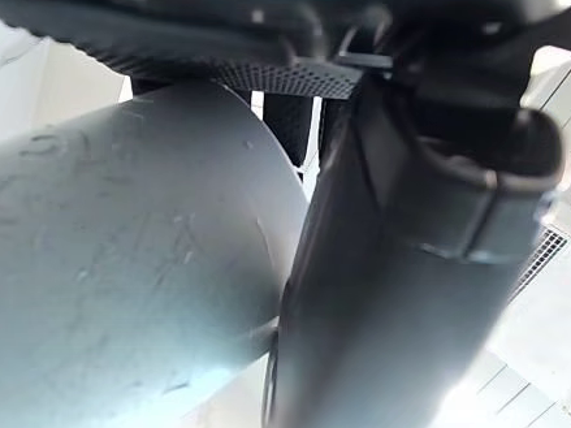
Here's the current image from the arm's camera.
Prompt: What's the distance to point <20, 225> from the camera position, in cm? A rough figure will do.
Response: Approximately 7 cm.

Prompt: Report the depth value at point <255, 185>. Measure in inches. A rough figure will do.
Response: Estimated at 3 in.

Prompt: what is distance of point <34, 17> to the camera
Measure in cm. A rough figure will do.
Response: Roughly 5 cm from the viewpoint.

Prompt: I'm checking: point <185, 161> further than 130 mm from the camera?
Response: No

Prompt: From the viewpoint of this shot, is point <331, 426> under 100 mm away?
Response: Yes

